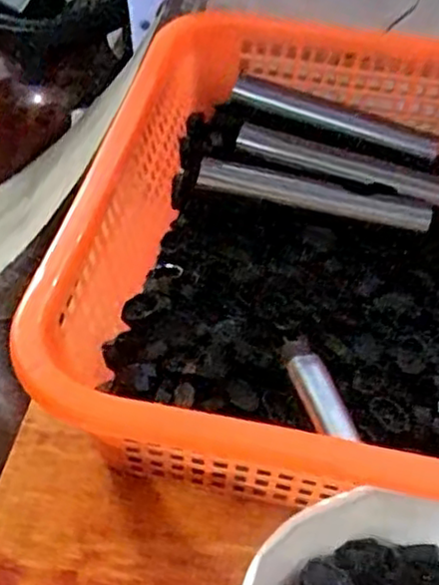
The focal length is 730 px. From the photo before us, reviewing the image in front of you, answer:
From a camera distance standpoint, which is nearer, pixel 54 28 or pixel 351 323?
pixel 351 323

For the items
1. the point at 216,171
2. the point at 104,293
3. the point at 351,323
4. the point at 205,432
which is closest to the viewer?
the point at 205,432

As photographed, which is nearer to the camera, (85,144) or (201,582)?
(201,582)

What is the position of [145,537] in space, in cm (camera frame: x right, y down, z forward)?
(-3.4, 11.2, 32.0)

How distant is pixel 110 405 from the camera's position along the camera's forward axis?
0.260m

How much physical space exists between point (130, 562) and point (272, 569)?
0.253ft

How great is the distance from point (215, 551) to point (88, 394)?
0.351 ft

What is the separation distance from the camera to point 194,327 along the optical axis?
386 millimetres

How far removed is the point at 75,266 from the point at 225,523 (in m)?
0.284

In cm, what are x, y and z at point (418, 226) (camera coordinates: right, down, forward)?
(11.6, -3.7, 43.9)

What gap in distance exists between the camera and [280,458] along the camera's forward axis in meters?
0.259

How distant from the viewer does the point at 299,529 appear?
0.262m

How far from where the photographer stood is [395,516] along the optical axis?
280 millimetres

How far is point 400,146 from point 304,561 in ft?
0.996

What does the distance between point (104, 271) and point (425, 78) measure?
248 mm

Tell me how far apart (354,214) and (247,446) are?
0.227 metres

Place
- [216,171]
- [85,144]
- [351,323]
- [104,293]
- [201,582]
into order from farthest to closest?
[85,144], [104,293], [216,171], [351,323], [201,582]

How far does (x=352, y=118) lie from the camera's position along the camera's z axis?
493 mm

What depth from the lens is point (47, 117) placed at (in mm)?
987

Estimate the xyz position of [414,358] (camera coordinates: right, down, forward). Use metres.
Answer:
(0.098, 0.034, 0.372)

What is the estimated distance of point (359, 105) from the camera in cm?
49.5

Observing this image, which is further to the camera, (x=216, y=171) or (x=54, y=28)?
(x=54, y=28)

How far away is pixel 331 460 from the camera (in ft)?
0.842
